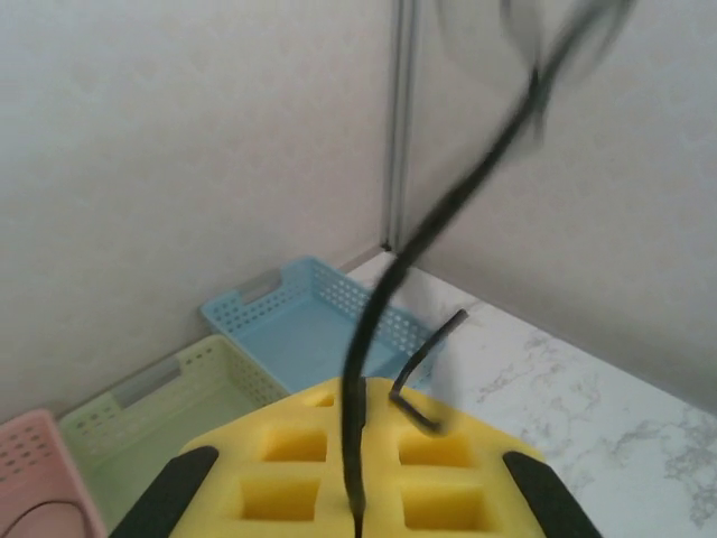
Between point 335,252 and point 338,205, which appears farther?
point 335,252

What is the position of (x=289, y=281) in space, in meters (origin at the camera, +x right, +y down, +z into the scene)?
(-0.111, 0.023, 0.727)

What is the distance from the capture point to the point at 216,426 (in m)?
0.559

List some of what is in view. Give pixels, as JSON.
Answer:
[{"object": "black cable", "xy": [448, 213]}]

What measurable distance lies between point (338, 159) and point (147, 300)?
379mm

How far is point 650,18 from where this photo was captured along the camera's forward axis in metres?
0.515

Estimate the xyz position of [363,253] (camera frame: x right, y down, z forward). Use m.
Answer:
(0.015, -0.030, 0.916)

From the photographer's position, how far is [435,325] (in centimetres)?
72.9

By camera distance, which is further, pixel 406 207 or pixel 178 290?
pixel 406 207

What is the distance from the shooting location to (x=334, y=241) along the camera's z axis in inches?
33.10

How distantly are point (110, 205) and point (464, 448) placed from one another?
1.716 feet

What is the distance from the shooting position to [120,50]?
43.1cm

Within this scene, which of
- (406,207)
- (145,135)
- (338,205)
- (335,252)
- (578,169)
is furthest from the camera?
(406,207)

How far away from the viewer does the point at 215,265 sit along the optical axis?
643 mm

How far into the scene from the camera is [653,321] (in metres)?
0.662

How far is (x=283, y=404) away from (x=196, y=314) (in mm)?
622

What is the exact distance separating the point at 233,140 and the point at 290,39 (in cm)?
15.4

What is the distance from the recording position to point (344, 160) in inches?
29.95
